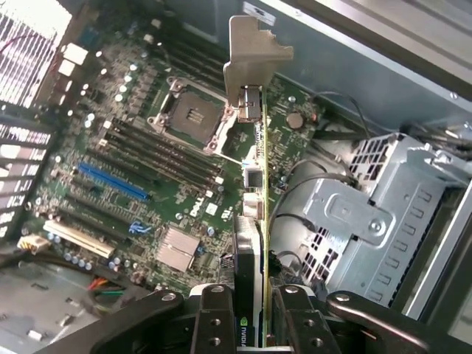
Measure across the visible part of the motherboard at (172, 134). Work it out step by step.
True size ≈ 30.8 cm
Edge pixels: (103, 266), (218, 47)
Size in pixels = √((218 − 103)² + (266 − 47)²) = 247 px
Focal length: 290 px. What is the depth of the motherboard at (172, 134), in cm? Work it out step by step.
Distance from the camera = focal length × true size ÷ size in pixels = 290 × 30.8 ÷ 247 = 36.2 cm
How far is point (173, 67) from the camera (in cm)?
35.9
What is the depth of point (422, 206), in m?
0.29
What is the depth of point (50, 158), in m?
0.36
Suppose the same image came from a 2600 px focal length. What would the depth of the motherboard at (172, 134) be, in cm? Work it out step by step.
Distance from the camera = focal length × true size ÷ size in pixels = 2600 × 30.8 ÷ 247 = 324.2 cm
